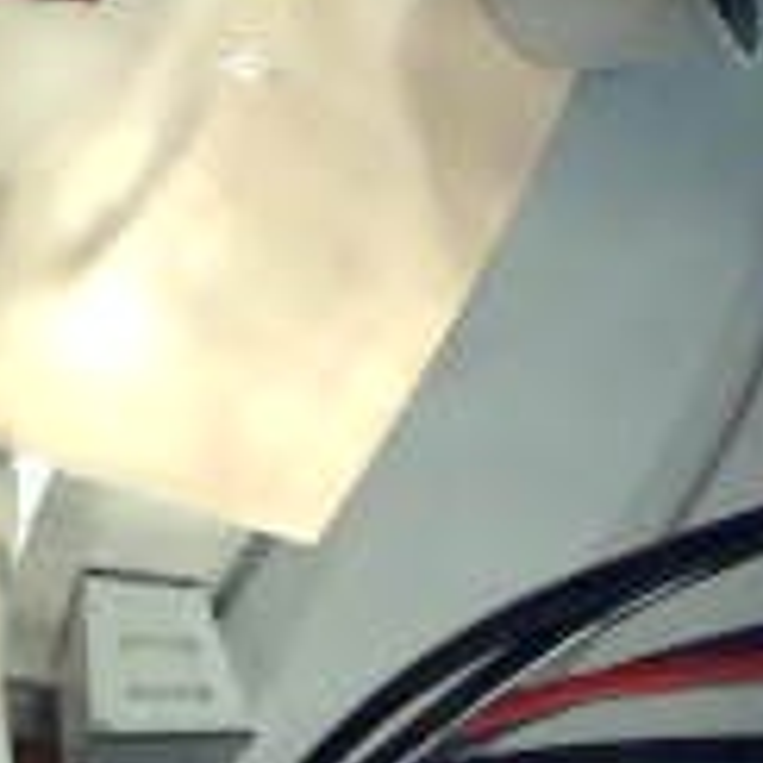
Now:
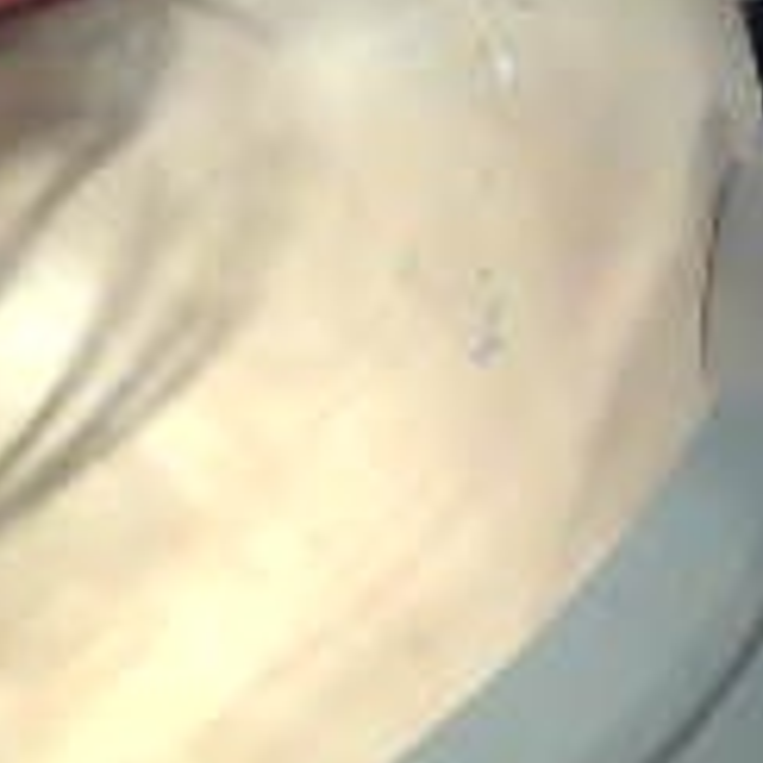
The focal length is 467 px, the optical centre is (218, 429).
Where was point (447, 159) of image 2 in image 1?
[212, 10]
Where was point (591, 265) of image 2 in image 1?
[334, 18]
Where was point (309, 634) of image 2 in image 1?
[256, 249]
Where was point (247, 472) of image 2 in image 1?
[178, 155]
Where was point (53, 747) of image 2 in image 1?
[139, 349]
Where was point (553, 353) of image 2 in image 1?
[331, 67]
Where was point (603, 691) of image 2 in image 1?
[646, 397]
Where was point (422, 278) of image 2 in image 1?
[222, 58]
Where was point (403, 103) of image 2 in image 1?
[182, 0]
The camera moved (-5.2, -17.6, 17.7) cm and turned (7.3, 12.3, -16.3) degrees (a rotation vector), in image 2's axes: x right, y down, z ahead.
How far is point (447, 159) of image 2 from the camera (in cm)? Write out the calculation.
In image 1: (212, 10)
Lens distortion: too large to triangulate
Depth ~ 11.8 cm
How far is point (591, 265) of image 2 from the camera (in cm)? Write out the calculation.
In image 1: (334, 18)
Lens distortion: too large to triangulate
Depth ~ 15.5 cm
